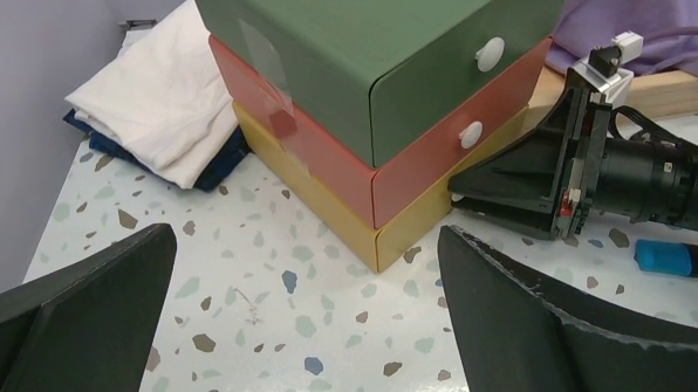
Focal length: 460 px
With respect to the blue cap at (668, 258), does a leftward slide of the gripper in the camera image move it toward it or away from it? away from it
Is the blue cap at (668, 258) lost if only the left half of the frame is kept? yes
